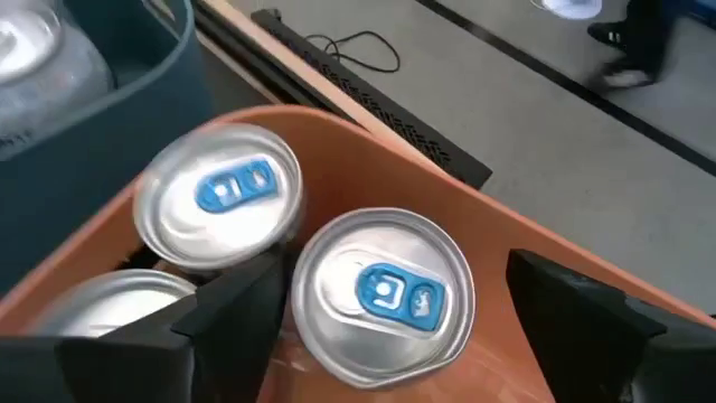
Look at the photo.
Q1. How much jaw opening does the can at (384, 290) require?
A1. Just about 4.9 cm.

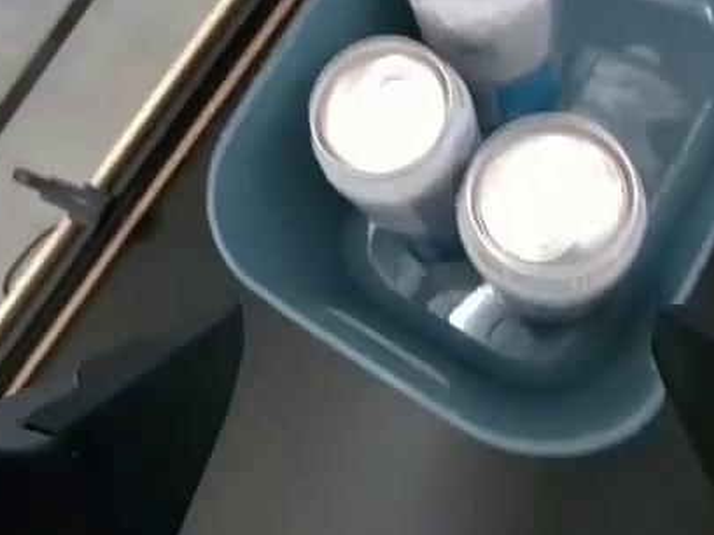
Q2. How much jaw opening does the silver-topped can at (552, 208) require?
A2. Just about 6.1 cm.

